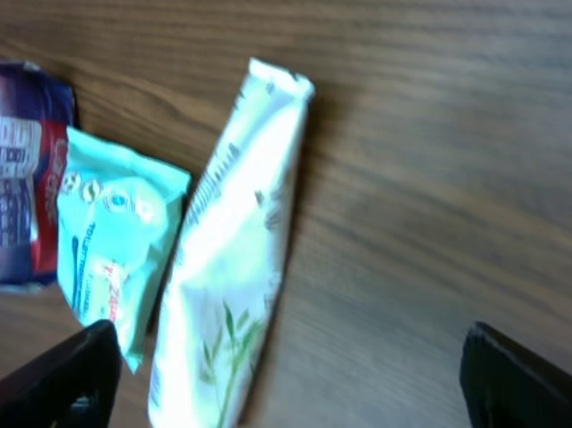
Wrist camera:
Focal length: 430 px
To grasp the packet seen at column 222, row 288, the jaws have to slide left.
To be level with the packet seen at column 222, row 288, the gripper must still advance 9.2cm.
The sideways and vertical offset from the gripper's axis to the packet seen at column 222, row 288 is 3.1cm left and 5.6cm down.
